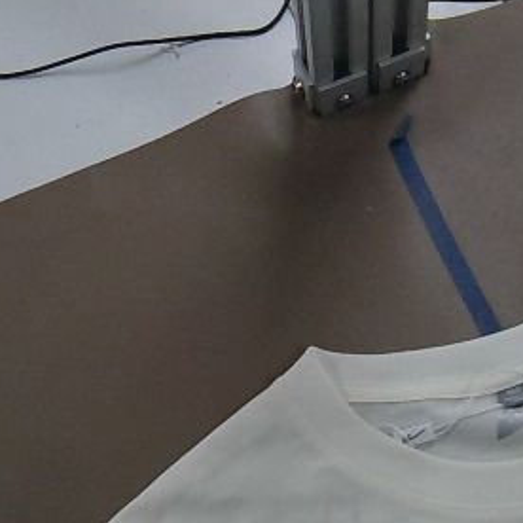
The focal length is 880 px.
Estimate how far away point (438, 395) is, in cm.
41.1
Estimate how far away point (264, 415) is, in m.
0.422
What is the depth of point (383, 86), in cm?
46.8
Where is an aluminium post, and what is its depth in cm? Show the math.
Position in the image: (359, 14)
Opposite edges: (294, 17), (429, 17)
Apparent size = 429 − 294 = 135 px
True size ≈ 7.0 cm
Distance = focal length × true size / apparent size = 880 × 7.0 / 135 = 45.6 cm
